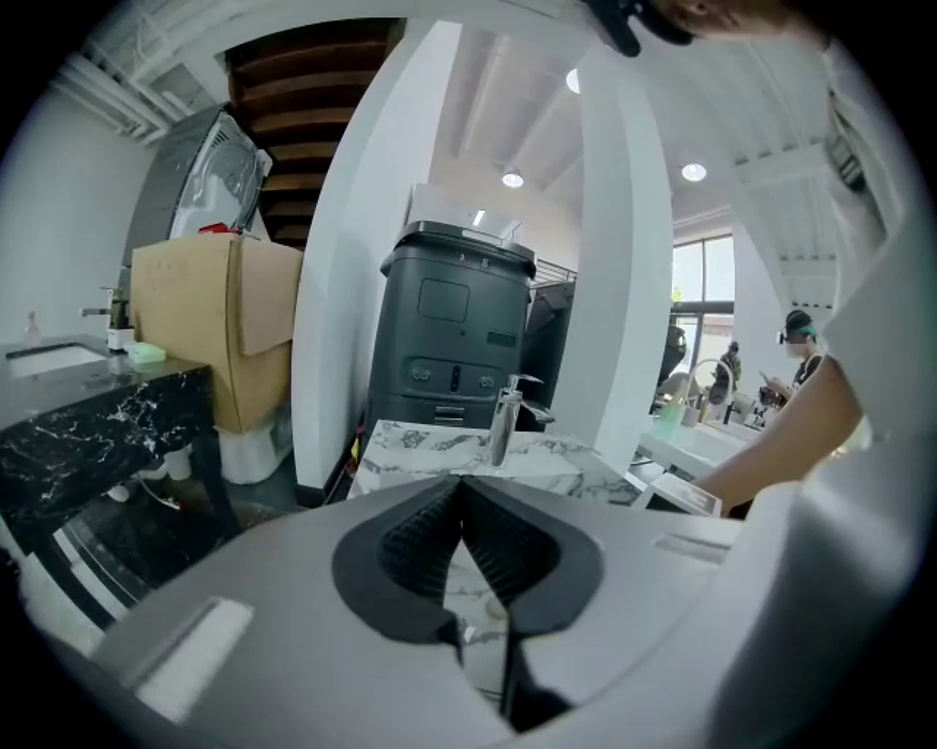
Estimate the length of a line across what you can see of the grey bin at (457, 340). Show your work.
Physical span ≈ 51.9 cm
Edge pixels: (377, 326), (523, 342)
Span in pixels = sqrt((523 - 377)^2 + (342 - 326)^2) = 147 px
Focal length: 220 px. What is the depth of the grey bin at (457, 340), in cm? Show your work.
Depth = focal length * physical span / span in pixels = 220 * 51.9 / 147 = 77.7 cm
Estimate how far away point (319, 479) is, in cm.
64.2
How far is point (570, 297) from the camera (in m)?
0.923
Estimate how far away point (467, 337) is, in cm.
72.7
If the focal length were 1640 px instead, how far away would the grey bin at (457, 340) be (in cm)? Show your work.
Depth = focal length * physical span / span in pixels = 1640 * 51.9 / 147 = 579.0 cm
